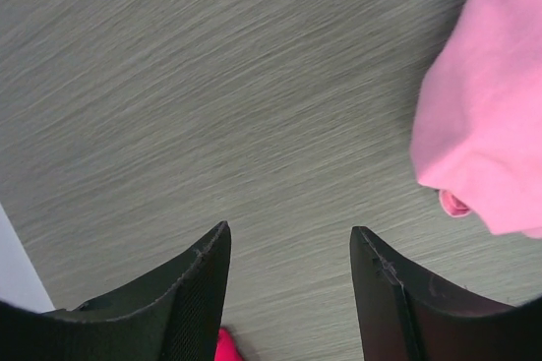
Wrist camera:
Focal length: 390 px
Looking at the image, is the pink cloth located at x=513, y=133 situated on the gripper's left or right? Tell me briefly. Right, that's it.
Does the TCP fall short of the pink cloth located at x=513, y=133 after 5cm along its heading? Answer yes or no. Yes
